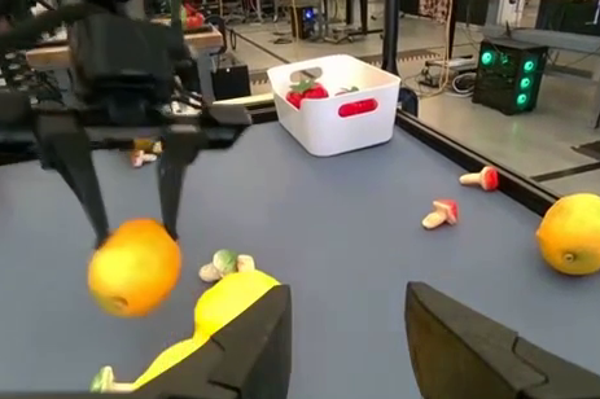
| forward gap from the fingertips along the approach axis to the yellow lemon near (581,228) | 7.6 inches |
| forward gap from the fingertips along the approach axis to the orange fruit near (134,266) | 5.5 inches |
| required lateral move for the yellow lemon near (581,228) | Right |
